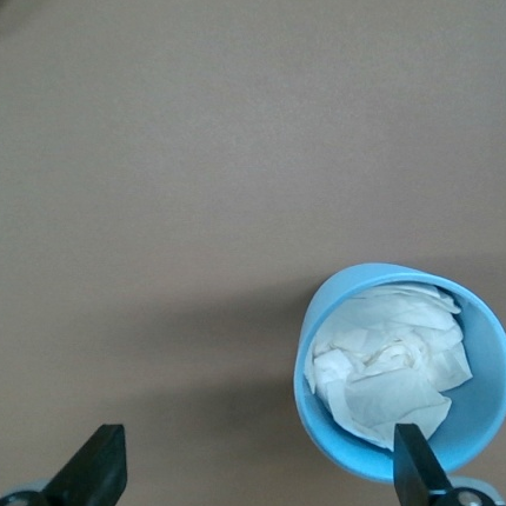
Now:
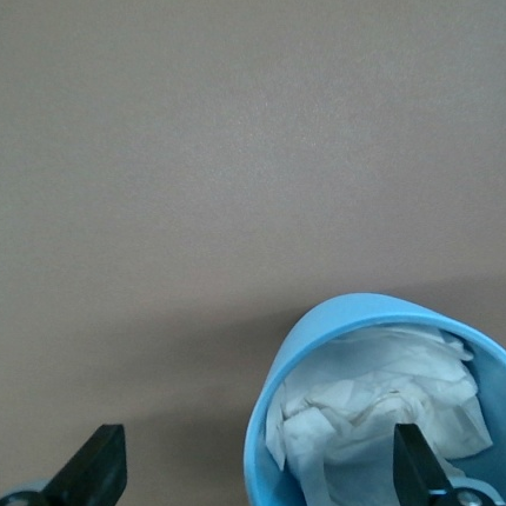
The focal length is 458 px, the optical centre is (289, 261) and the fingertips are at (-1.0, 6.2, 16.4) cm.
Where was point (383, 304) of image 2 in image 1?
[392, 268]
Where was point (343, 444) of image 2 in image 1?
[358, 378]
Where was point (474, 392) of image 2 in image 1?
[460, 338]
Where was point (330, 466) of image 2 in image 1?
[348, 394]
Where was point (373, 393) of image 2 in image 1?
[382, 339]
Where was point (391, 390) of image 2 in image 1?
[395, 339]
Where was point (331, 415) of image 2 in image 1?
[349, 356]
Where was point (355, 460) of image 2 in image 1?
[367, 391]
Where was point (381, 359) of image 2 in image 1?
[390, 312]
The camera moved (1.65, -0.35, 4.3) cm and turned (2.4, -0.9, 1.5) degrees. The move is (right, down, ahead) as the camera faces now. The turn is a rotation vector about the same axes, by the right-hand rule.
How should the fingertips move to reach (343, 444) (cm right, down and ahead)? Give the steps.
In image 1: (358, 378)
Lens distortion: small
Without the rotation = (358, 378) rotated by (-2.4, 0.9, -1.5) degrees = (370, 397)
Shift in y = 397 − 444 = -47 px
Pixels from centre = 397 − 261 = 136 px
Depth = (focal length × move down − pixels from centre × move ahead) ÷ shift = (458 × (-0.35) − 136 × 4.3) ÷ (-47) = (-160.3 − 584.8) ÷ (-47) = -745.1 ÷ (-47) = 15.9 cm
Right of the camera = (x − centre x) × depth ÷ focal length = (343 − 289) × 15.9 ÷ 458 = 1.9 cm
Down from the camera = (y − centre y) × depth ÷ focal length = (444 − 261) × 15.9 ÷ 458 = 6.4 cm
Offset = (right, down, depth) − fingertips = (1.9, 6.4, 15.9) − (-1.0, 6.2, 16.4) = (2.9, 0.2, -0.5) cm
Between the fingers? maybe
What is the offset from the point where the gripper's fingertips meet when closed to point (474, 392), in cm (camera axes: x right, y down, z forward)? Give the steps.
In image 1: (460, 338)
Lens distortion: small
Without the rotation = (460, 338) rotated by (-2.4, 0.9, -1.5) degrees = (472, 354)
Shift in y = 354 − 392 = -38 px
Pixels from centre = 354 − 261 = 93 px
Depth = (focal length × move down − pixels from centre × move ahead) ÷ shift = (458 × (-0.35) − 93 × 4.3) ÷ (-38) = (-160.3 − 399.9) ÷ (-38) = -560.2 ÷ (-38) = 14.7 cm
Right of the camera = (x − centre x) × depth ÷ focal length = (474 − 289) × 14.7 ÷ 458 = 5.9 cm
Down from the camera = (y − centre y) × depth ÷ focal length = (392 − 261) × 14.7 ÷ 458 = 4.2 cm
Offset = (right, down, depth) − fingertips = (5.9, 4.2, 14.7) − (-1.0, 6.2, 16.4) = (6.9, -2.0, -1.7) cm
Between the fingers? no
